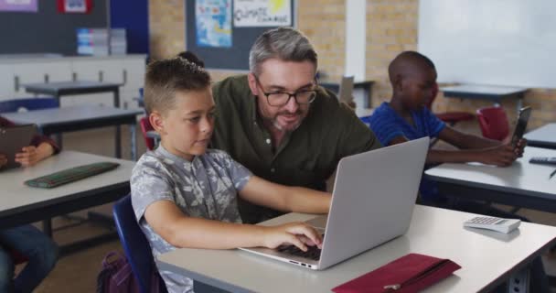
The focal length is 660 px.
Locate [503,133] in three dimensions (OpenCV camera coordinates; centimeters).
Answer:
(127, -7, 373)

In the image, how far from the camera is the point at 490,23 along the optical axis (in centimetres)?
546

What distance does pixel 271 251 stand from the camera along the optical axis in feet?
4.67

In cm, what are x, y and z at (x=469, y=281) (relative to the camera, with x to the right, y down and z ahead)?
(38, 27, 130)

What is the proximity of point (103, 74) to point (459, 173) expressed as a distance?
5785 mm

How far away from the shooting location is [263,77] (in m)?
1.88

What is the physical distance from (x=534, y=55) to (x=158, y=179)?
4.44 m

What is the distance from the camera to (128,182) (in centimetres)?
236

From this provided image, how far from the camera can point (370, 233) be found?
1.43 meters

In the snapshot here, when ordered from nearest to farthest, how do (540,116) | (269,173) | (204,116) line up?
(204,116), (269,173), (540,116)

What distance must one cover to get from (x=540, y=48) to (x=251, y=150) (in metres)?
3.93

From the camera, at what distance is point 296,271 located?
1.33 meters

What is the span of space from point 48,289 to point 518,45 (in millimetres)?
4069

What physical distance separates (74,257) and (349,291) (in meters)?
2.58

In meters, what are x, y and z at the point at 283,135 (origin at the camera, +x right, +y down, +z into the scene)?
(0.02, -0.04, 2.05)

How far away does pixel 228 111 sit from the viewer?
2113 millimetres

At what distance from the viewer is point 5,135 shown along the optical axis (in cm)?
240

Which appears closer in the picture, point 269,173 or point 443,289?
point 443,289

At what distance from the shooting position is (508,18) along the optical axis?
5.36 metres

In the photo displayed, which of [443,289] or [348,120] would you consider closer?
[443,289]

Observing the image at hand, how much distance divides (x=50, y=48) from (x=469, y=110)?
452 centimetres

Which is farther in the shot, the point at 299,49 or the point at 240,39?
the point at 240,39

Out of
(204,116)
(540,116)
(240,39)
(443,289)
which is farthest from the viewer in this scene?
(240,39)
